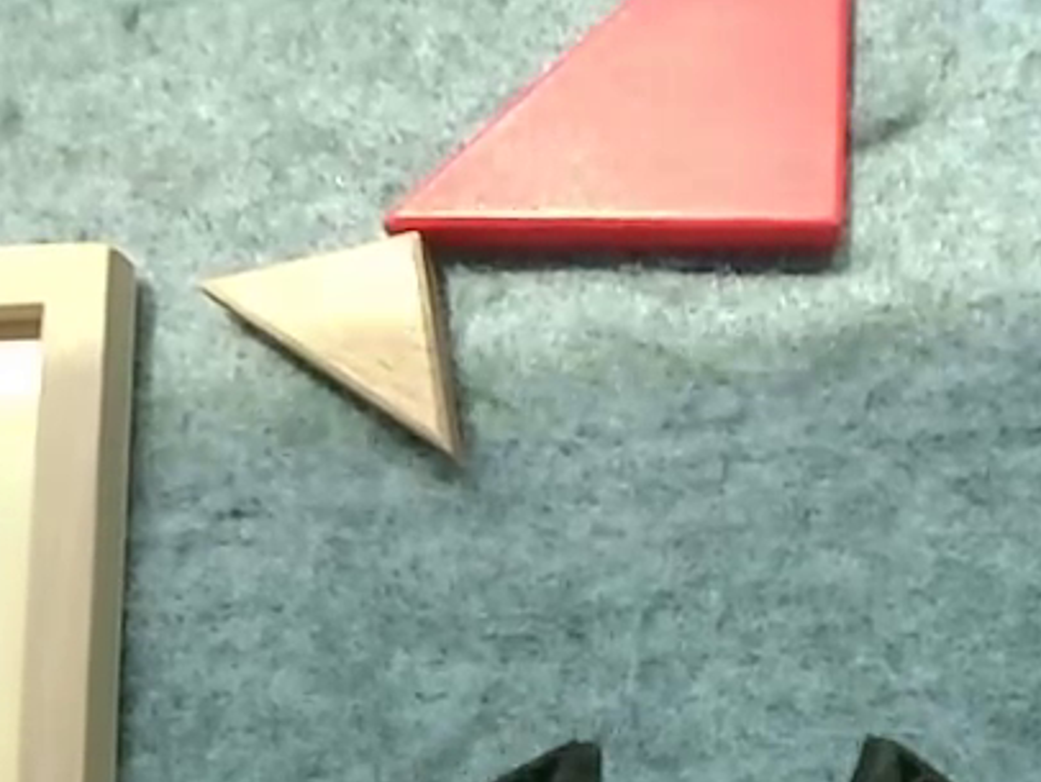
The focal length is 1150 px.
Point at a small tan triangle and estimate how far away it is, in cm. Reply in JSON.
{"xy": [357, 314], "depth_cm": 16.9}
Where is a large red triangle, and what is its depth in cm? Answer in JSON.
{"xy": [683, 129], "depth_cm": 17.1}
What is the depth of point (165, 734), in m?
0.172
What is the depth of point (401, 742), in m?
0.169
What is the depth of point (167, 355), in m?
0.181
